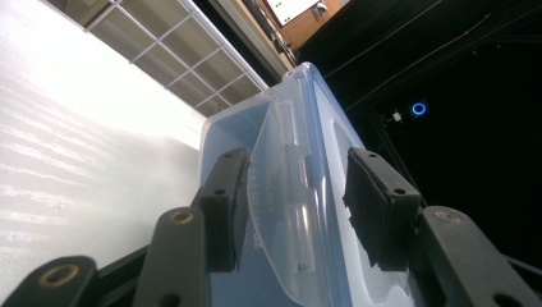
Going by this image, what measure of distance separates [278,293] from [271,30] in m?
1.542

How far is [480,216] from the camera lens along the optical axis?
104.1 cm

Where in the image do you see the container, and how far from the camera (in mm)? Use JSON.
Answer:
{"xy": [224, 134], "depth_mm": 165}

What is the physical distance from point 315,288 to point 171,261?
48 millimetres

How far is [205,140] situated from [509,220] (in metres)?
1.249

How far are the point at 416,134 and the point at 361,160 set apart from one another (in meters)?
1.330

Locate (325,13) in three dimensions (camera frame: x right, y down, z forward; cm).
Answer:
(38.2, -99.2, 195.3)

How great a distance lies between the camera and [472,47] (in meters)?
1.094

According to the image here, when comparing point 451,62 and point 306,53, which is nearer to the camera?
point 451,62

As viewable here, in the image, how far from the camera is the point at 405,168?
4.002ft

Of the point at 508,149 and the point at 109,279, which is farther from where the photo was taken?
the point at 508,149

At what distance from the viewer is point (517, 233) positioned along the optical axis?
973mm

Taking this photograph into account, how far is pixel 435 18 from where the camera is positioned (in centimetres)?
107.5

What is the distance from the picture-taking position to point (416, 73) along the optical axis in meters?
1.160

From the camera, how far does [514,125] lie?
106.6 cm

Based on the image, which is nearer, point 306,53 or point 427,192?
point 427,192

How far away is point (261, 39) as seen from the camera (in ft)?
3.969

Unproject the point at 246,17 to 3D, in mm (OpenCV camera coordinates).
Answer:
(-102, -555, 1125)
